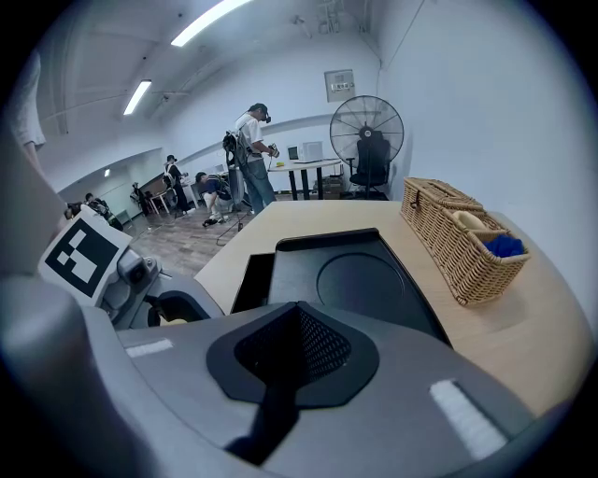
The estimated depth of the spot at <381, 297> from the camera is 10.7cm.
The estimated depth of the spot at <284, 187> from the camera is 294.5cm.
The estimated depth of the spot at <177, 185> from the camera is 291.5cm.
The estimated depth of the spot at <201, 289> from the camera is 13.2cm.
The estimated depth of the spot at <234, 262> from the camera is 27.8cm.
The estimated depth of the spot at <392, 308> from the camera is 9.6cm.
